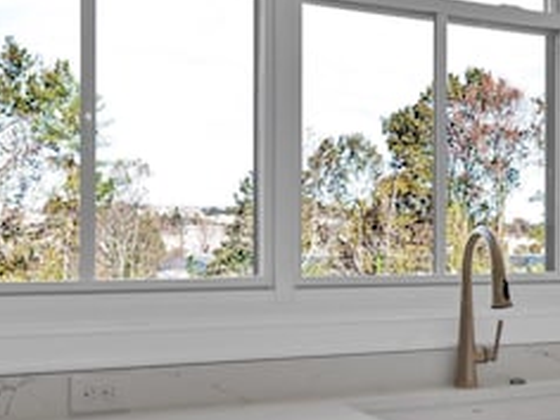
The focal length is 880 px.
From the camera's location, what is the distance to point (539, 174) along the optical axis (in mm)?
2437

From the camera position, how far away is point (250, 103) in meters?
2.19

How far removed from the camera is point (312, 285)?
216 cm

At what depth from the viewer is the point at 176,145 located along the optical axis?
2.13 meters

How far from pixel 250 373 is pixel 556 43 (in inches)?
50.3

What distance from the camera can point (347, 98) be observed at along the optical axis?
2.26 m

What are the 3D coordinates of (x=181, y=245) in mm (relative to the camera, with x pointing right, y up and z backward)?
(-220, -86, -2124)

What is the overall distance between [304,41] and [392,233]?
53cm

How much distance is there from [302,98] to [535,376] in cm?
93

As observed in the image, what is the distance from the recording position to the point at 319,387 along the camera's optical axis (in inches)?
81.1

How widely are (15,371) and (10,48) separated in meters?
0.69

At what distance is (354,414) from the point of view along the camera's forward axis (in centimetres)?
185

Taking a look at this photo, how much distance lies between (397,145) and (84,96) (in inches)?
30.2

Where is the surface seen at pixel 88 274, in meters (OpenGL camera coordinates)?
(-0.41, -0.14, -2.04)

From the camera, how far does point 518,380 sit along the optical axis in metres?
2.20

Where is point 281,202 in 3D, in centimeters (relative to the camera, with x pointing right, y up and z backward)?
(1, 2, -214)

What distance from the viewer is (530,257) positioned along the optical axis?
2403mm

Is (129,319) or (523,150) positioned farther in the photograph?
(523,150)

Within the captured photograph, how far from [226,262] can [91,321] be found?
34cm

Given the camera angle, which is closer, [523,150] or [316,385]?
[316,385]
